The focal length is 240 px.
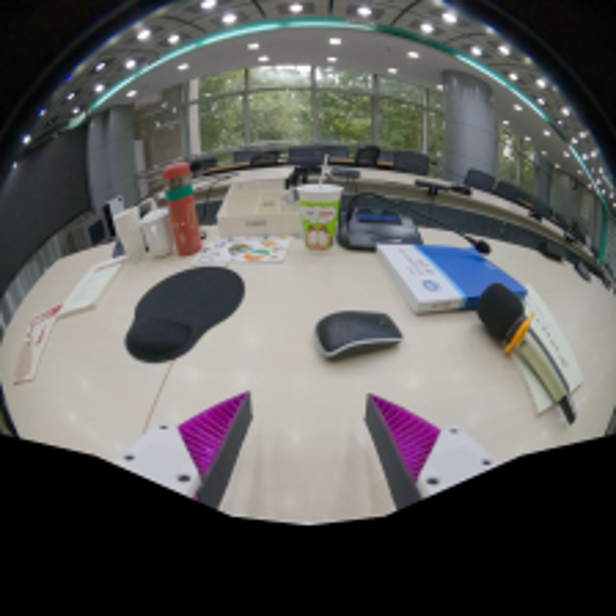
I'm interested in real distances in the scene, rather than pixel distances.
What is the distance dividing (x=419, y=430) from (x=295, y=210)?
0.560 metres

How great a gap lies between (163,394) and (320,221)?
387 millimetres

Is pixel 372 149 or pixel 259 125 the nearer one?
pixel 372 149

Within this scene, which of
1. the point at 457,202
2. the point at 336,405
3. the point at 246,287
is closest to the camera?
the point at 336,405

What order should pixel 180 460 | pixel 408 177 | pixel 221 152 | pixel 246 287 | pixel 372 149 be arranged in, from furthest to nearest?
pixel 221 152
pixel 372 149
pixel 408 177
pixel 246 287
pixel 180 460

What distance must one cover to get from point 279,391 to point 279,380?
1.4 centimetres

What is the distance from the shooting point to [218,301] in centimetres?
36.3

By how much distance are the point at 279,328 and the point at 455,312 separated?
0.918 ft

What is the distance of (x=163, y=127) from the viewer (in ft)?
10.675

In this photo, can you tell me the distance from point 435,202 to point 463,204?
0.824 ft

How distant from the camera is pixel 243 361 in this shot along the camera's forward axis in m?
0.274

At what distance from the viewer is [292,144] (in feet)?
13.357

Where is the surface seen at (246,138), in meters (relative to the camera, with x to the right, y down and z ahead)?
(-1.275, -3.445, 3.909)

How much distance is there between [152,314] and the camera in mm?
338

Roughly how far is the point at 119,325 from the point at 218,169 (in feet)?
11.636

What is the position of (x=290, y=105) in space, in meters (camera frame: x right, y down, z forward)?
(-0.365, -4.018, 3.501)

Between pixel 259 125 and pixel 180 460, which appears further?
pixel 259 125

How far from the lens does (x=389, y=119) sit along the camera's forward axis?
3.581 metres

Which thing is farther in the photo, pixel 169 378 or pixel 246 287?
pixel 246 287

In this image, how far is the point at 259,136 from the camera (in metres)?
3.911

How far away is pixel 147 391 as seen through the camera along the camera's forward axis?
0.227 m

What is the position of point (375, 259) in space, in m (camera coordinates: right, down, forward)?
(0.138, -0.098, 0.477)

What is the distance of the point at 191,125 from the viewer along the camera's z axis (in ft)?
11.465
